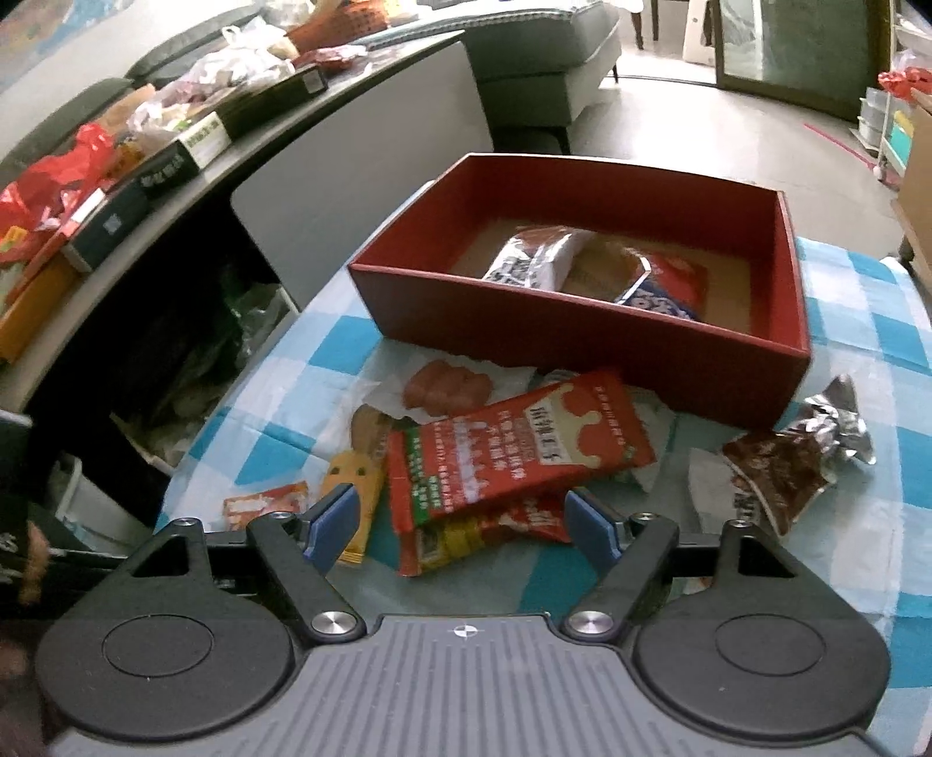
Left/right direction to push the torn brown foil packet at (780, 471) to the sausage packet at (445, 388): left.
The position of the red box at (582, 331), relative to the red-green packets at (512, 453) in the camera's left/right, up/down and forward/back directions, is 40 mm right, 63 mm up and 11 mm forward.
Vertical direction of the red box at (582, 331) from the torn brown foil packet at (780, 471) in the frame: up
